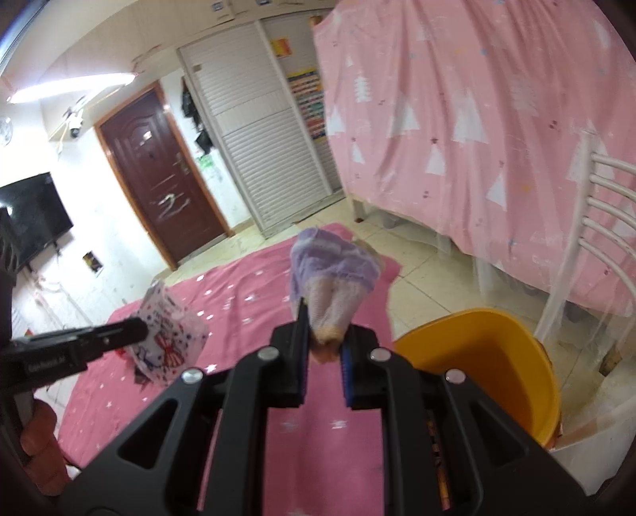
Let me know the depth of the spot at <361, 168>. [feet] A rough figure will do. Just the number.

5

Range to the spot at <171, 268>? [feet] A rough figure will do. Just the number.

8

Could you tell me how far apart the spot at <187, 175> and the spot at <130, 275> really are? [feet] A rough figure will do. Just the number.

4

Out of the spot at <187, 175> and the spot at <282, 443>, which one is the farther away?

spot at <187, 175>

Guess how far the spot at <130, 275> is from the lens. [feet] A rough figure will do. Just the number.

7

